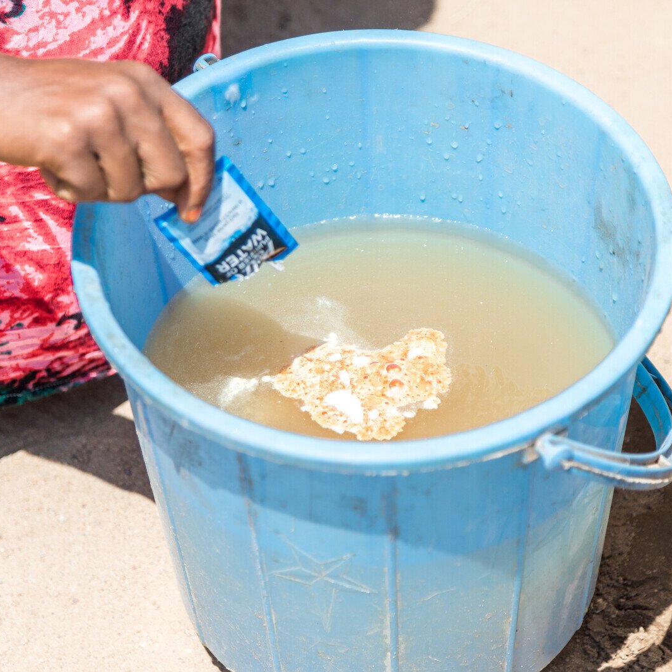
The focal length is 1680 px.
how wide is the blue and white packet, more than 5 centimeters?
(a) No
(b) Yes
(b)
